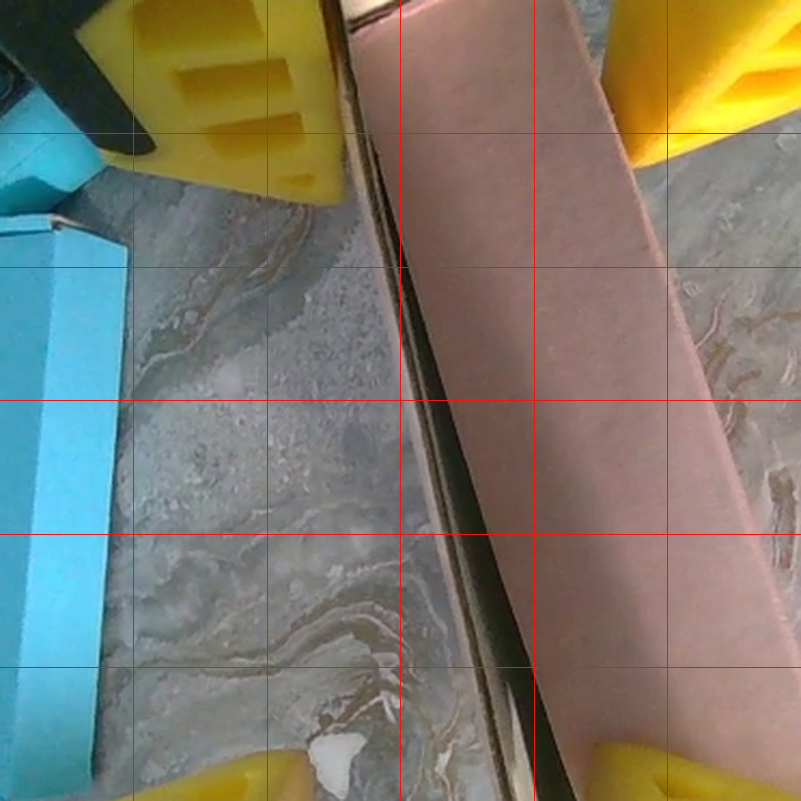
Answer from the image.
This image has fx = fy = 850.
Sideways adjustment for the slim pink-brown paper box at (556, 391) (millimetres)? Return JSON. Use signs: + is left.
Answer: {"left_mm": -12}
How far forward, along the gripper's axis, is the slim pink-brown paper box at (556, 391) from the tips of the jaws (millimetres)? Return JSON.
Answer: {"value_mm": 22}
